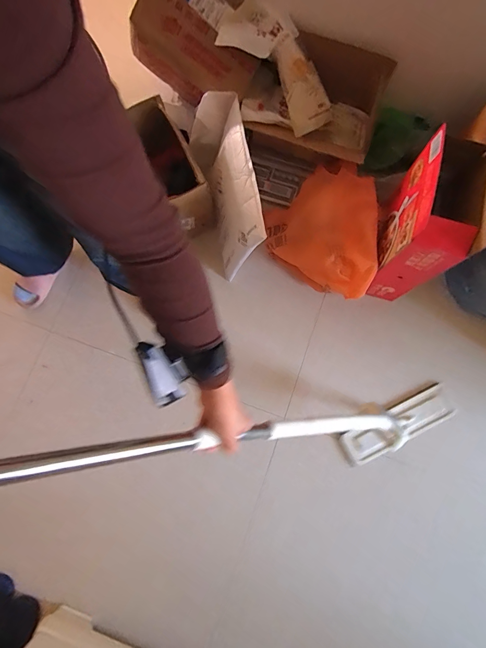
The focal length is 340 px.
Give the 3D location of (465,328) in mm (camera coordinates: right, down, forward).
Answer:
(680, 15, 1029)

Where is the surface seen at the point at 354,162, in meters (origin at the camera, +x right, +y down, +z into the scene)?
(0.293, -0.423, 0.884)

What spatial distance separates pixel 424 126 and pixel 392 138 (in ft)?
0.416

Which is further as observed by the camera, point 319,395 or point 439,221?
point 319,395

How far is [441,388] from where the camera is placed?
3.240 ft

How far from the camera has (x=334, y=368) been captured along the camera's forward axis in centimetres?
104.1

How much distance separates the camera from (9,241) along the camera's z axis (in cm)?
76.3

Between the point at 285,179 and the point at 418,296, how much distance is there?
0.562m

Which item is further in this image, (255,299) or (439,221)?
(255,299)

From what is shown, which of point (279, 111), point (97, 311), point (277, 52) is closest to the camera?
point (277, 52)

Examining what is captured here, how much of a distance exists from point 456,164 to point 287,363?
0.656 meters

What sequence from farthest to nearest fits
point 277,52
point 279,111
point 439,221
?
point 279,111
point 277,52
point 439,221

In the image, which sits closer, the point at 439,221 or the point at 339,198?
the point at 439,221

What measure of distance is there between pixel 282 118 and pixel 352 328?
0.648 metres

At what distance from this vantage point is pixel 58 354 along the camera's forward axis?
3.572 ft

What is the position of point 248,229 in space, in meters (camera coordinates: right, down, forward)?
(0.015, -0.241, 0.863)

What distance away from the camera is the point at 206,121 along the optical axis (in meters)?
0.965

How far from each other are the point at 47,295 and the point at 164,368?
0.903 m

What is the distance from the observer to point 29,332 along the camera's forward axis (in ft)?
3.681

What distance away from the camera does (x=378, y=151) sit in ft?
3.734

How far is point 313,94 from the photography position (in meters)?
0.886

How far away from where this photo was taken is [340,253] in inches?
34.25

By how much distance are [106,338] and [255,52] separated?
0.885m
